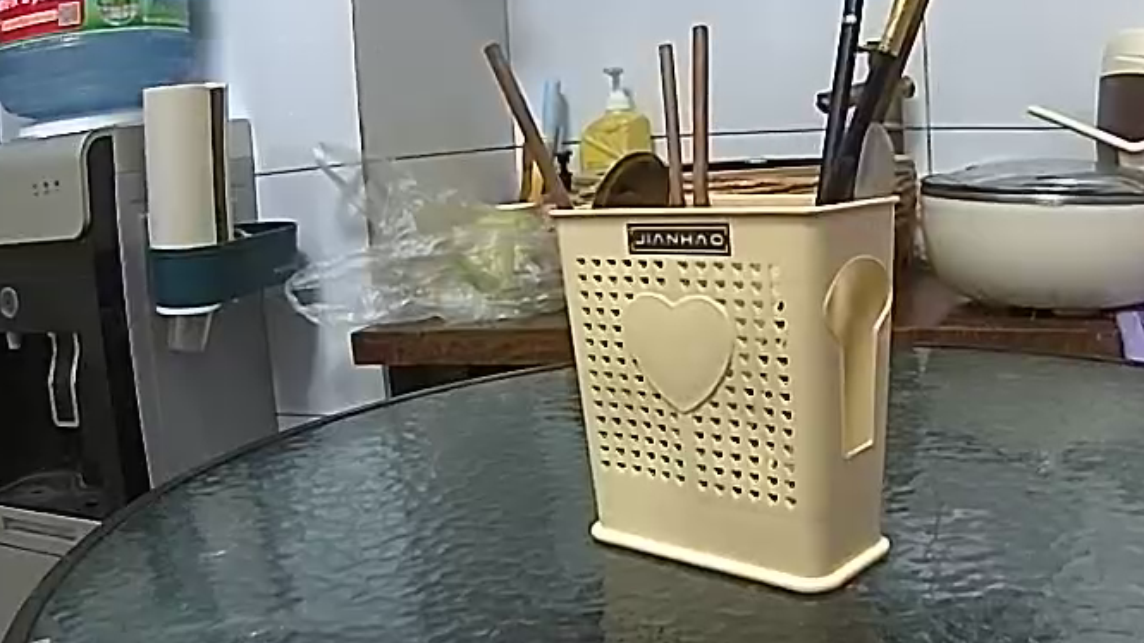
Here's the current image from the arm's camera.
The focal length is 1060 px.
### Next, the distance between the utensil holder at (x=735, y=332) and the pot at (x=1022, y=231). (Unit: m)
About 0.601 meters

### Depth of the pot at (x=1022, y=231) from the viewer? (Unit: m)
About 0.921 meters

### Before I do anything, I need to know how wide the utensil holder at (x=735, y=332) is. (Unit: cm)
About 13.8 centimeters

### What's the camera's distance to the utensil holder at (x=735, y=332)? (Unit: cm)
About 41.7 centimeters

